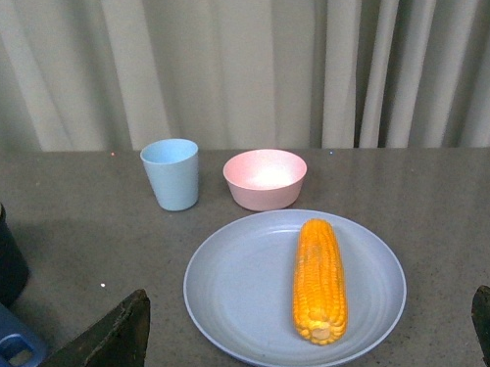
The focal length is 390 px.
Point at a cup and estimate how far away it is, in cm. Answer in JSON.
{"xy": [171, 173], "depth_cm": 50.5}
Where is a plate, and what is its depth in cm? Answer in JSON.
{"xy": [238, 295], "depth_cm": 40.6}
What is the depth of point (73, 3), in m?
0.590
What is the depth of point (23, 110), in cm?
69.7
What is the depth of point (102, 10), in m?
0.591
